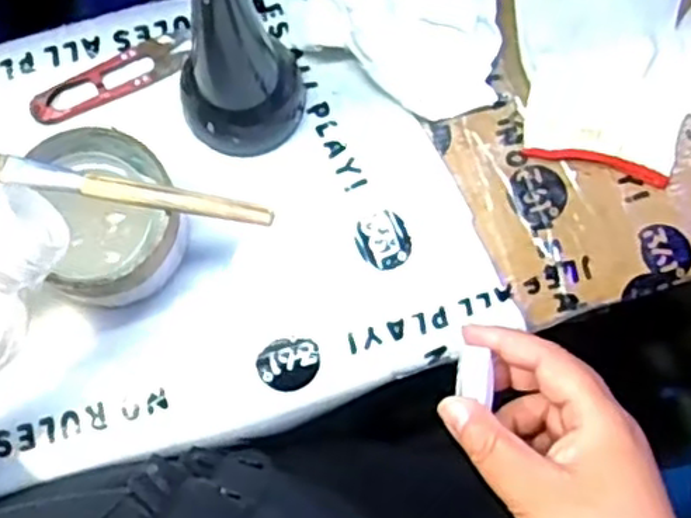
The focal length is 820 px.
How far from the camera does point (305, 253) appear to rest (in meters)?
0.447

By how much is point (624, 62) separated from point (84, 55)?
311mm

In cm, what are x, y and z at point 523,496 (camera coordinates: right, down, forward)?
(7.4, 9.9, 35.1)

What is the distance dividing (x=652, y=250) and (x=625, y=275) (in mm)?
22

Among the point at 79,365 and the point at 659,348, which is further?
the point at 659,348

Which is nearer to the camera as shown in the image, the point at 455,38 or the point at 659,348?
the point at 455,38

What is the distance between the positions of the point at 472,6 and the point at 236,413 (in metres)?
0.264

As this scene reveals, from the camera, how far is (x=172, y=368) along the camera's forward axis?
0.430 metres

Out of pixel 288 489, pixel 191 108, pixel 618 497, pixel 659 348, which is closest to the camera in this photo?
pixel 618 497

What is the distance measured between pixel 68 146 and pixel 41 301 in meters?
0.086

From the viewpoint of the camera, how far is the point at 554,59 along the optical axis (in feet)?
1.552

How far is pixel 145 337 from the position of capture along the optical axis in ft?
1.422

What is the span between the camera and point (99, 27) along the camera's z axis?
0.468 meters

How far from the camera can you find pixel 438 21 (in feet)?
1.559

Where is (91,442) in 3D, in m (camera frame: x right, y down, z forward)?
(-0.130, 0.094, 0.418)

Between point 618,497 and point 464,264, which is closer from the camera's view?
point 618,497

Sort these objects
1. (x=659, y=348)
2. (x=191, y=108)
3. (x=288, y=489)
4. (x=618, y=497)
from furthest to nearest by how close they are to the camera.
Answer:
(x=659, y=348), (x=191, y=108), (x=288, y=489), (x=618, y=497)

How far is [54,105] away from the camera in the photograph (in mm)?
455

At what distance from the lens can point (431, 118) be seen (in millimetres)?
465

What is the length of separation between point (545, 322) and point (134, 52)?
279mm

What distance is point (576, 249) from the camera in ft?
1.504

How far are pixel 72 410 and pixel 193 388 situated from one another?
6.3 centimetres

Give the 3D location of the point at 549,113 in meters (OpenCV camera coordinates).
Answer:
(0.117, -0.084, 0.468)
